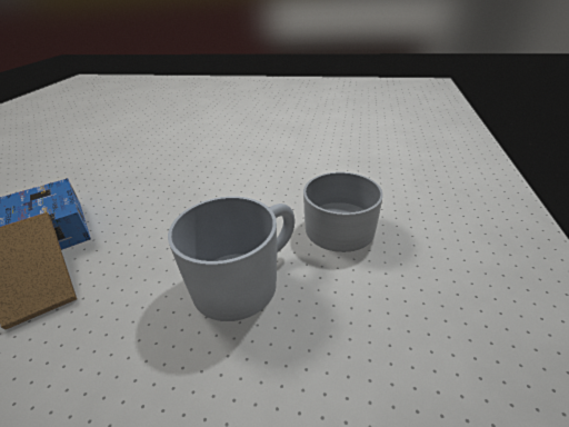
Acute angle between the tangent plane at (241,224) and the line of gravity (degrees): 3
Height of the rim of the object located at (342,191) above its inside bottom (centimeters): 3.4
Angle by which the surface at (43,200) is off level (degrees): 0
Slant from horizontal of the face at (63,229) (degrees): 90
